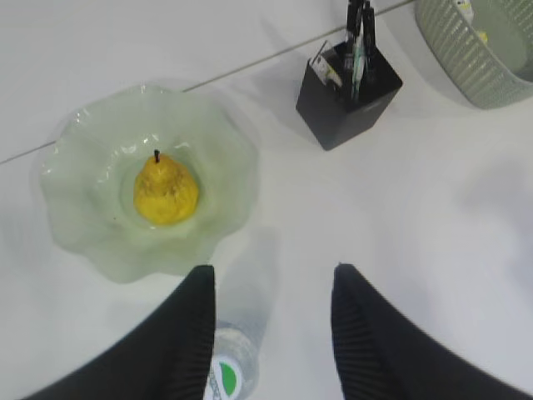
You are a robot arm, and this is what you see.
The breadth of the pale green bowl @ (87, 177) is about 21 cm.
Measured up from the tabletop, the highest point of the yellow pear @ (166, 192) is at 9 cm.
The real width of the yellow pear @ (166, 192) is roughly 7 cm.
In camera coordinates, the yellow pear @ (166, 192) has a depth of 41 cm.
